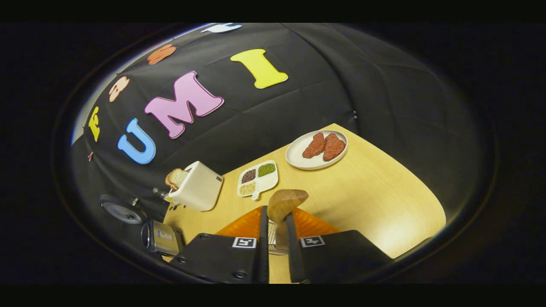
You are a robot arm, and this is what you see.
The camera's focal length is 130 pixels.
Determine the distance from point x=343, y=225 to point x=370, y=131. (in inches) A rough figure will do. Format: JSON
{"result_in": 26}
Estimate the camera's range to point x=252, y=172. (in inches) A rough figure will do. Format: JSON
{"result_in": 18}
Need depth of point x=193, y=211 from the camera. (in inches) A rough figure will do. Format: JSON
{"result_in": 18}
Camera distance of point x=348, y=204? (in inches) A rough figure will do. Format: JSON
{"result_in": 8}
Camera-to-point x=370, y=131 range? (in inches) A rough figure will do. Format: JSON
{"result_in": 22}
